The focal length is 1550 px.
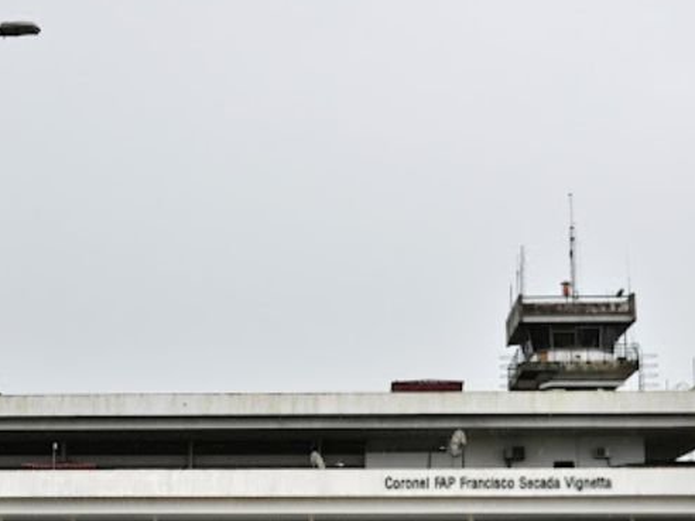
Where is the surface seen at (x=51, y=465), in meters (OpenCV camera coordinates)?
(-10.76, 7.45, 56.06)

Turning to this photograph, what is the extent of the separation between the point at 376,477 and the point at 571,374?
20253 mm

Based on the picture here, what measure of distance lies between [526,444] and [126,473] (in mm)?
15348

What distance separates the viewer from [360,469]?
53228mm

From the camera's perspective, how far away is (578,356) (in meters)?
68.9

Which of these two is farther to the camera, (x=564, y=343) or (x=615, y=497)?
(x=564, y=343)

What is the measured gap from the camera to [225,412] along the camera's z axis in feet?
180

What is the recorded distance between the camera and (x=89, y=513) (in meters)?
50.6

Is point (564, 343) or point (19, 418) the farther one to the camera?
point (564, 343)

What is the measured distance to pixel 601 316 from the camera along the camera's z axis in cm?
6909

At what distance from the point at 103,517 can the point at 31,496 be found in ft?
8.26

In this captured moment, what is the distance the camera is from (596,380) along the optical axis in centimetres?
6859

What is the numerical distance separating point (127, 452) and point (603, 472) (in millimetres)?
18174

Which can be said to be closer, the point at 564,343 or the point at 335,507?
the point at 335,507

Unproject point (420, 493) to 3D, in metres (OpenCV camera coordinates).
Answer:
(2.36, 7.57, 50.48)

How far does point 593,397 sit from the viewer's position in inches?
2168

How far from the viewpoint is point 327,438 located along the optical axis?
57282 millimetres

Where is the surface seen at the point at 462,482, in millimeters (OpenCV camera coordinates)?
(3715, 7165, 50236)

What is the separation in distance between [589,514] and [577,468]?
320cm

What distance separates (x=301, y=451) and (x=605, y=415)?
1123 cm

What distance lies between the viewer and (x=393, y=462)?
5796 centimetres
